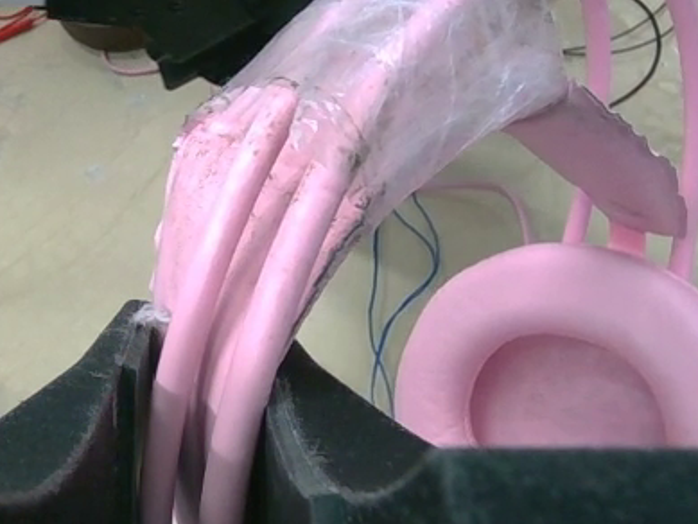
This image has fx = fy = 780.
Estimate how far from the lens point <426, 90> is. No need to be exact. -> Roughly 0.11 meters.
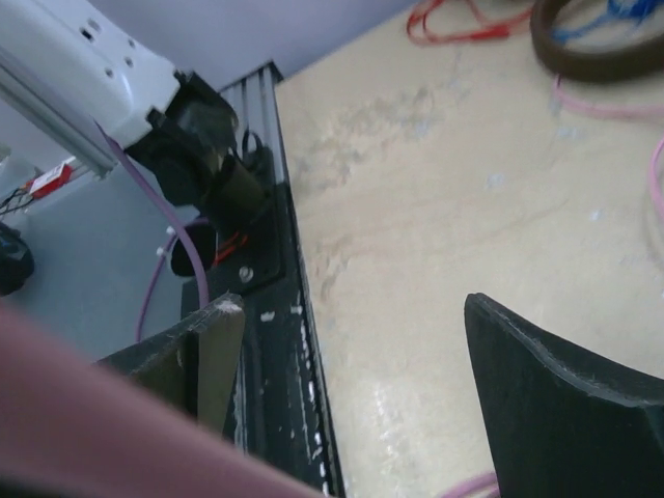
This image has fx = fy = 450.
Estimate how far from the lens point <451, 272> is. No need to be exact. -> Roughly 0.34 meters.
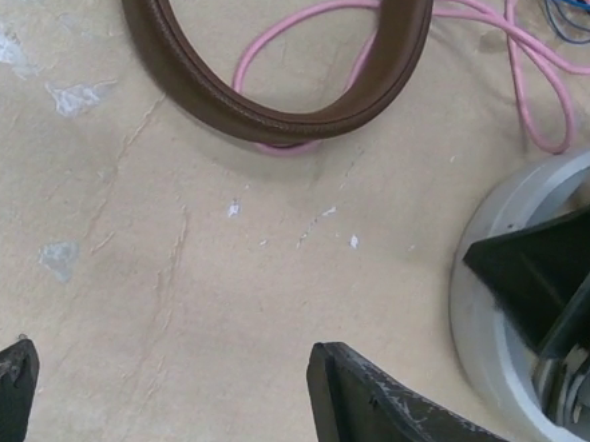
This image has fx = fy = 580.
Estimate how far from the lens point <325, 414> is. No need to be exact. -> Roughly 0.14 meters.
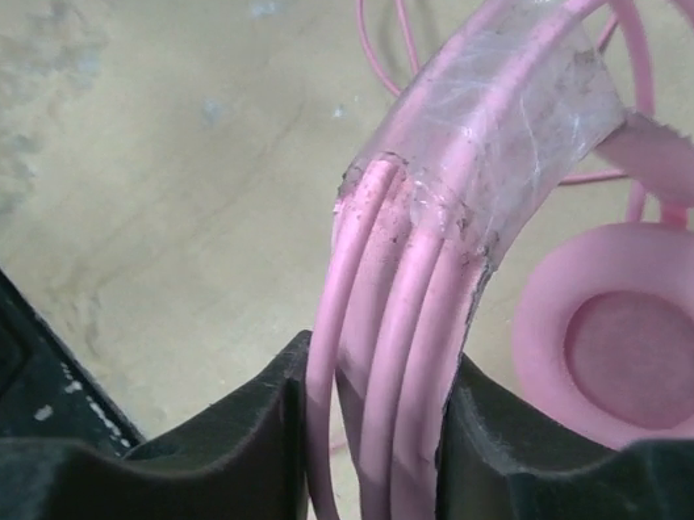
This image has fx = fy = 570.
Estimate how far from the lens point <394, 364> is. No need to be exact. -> Roughly 0.10 meters.
